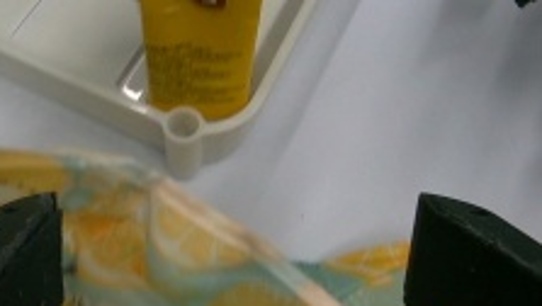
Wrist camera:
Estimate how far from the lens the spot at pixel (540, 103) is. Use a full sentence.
From the lens, the spot at pixel (540, 103) is about 28.3 cm away.
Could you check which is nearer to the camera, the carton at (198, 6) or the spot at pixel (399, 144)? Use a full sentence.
For the carton at (198, 6) versus the spot at pixel (399, 144), closer to the camera is the carton at (198, 6).
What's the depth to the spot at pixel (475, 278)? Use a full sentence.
The camera sees the spot at pixel (475, 278) at a depth of 8.6 cm.
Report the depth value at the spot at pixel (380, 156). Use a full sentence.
The spot at pixel (380, 156) appears at a camera distance of 25.8 cm.
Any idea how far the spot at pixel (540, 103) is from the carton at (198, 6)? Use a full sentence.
The direct distance between the spot at pixel (540, 103) and the carton at (198, 6) works out to 19.2 cm.
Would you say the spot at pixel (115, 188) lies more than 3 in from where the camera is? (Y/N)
Y
